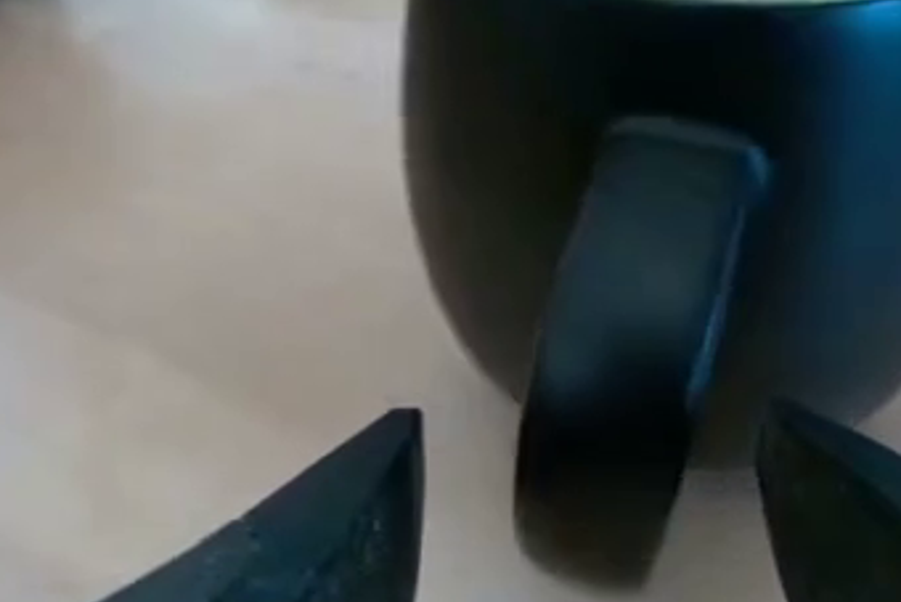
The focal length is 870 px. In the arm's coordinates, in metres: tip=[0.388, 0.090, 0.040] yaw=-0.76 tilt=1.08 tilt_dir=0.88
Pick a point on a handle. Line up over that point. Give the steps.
Handle: at (639, 293)
Going straight down, the gripper lands at: (598, 443)
Error right in the picture ≈ 0.006 m
Error up in the picture ≈ 0.003 m
Picture right, in the arm's axes = (cos(yaw), sin(yaw)) = (cos(-0.76), sin(-0.76)) = (0.725, -0.689)
Picture up, in the arm's axes = (-sin(yaw), cos(yaw)) = (0.689, 0.725)
Move = error right * picture right + error up * picture up = 0.006 * (0.725, -0.689) + 0.003 * (0.689, 0.725) = (0.006, -0.002) m
Goal = tip + move = (0.388, 0.090) + (0.006, -0.002) = (0.394, 0.088) m
Distance to move = sqrt(0.006^2 + (-0.002)^2) = 0.006 m
Already lined up (within 0.02 m)? 0.006 < 0.02, so yes
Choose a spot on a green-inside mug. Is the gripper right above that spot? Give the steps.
Green-inside mug: at (735, 3)
Going straight down, the gripper lands at: (598, 443)
Error right in the picture ≈ 0.018 m
Error up in the picture ≈ 0.027 m
Picture right, in the arm's axes = (cos(yaw), sin(yaw)) = (cos(-0.76), sin(-0.76)) = (0.725, -0.689)
Picture up, in the arm's axes = (-sin(yaw), cos(yaw)) = (0.689, 0.725)
Move = error right * picture right + error up * picture up = 0.018 * (0.725, -0.689) + 0.027 * (0.689, 0.725) = (0.032, 0.007) m
Goal = tip + move = (0.388, 0.090) + (0.032, 0.007) = (0.420, 0.097) m
Distance to move = sqrt(0.032^2 + 0.007^2) = 0.033 m
Lined up (within 0.02 m)? 0.033 >= 0.02, so no
